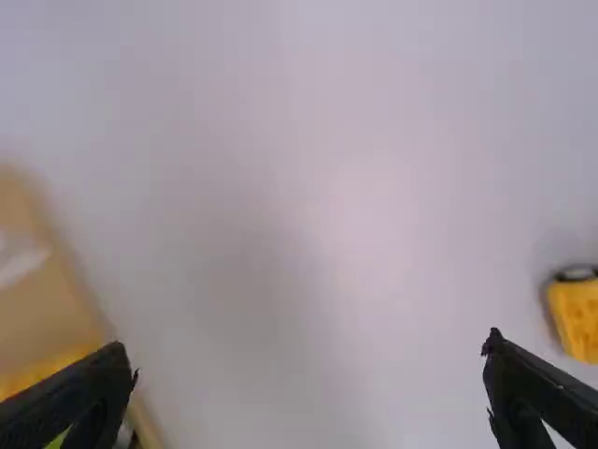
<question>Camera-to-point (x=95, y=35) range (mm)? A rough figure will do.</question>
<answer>Roughly 235 mm from the viewpoint.</answer>
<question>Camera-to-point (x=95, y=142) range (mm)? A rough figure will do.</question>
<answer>Roughly 234 mm from the viewpoint.</answer>
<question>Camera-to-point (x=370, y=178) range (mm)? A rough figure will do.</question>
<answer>Roughly 241 mm from the viewpoint.</answer>
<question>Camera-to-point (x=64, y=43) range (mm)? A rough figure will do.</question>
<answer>Roughly 234 mm from the viewpoint.</answer>
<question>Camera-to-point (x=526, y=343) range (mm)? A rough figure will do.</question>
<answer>Roughly 244 mm from the viewpoint.</answer>
